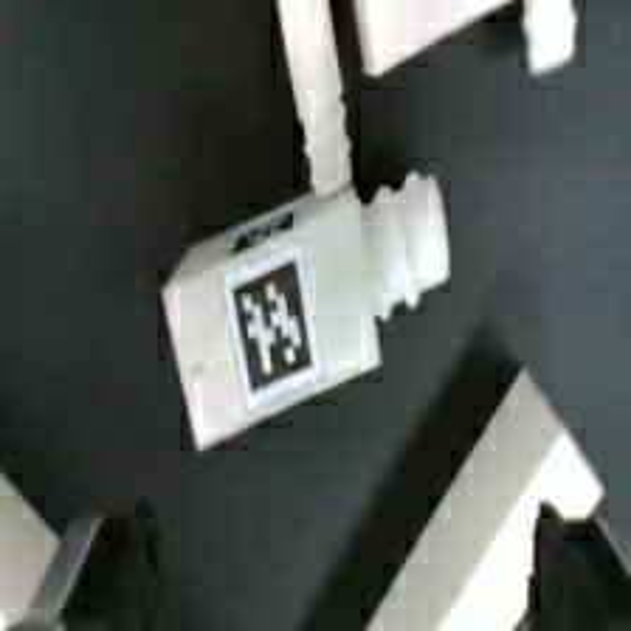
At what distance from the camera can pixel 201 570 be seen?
182 millimetres

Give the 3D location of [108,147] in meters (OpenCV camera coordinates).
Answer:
(-0.073, -0.032, 0.154)

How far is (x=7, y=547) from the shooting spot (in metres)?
0.164

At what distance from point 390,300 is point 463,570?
0.203 ft

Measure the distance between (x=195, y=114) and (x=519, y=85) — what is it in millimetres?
111

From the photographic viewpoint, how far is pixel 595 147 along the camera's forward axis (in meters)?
0.157

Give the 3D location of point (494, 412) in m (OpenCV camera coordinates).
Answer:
(0.068, 0.022, 0.173)

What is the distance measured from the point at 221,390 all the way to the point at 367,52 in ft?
0.234

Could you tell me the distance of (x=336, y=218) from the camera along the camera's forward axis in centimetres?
13.0

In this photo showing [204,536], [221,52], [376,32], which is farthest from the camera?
[204,536]

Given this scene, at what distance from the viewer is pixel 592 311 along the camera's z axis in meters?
0.167

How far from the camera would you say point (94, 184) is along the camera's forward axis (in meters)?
0.156

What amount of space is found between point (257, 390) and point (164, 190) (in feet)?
0.181

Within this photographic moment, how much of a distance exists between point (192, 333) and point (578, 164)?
0.447ft

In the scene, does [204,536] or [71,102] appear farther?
[204,536]

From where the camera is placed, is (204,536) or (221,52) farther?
(204,536)

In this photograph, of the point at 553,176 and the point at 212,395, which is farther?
the point at 553,176

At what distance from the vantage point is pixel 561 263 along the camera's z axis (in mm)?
164

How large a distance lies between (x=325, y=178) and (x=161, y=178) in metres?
0.061

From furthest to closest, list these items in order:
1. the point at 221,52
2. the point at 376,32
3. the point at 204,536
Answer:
the point at 204,536
the point at 221,52
the point at 376,32

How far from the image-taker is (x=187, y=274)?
13.7cm

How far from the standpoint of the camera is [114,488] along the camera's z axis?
17.6 cm

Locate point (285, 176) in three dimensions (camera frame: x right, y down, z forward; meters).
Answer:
(-0.012, -0.027, 0.157)
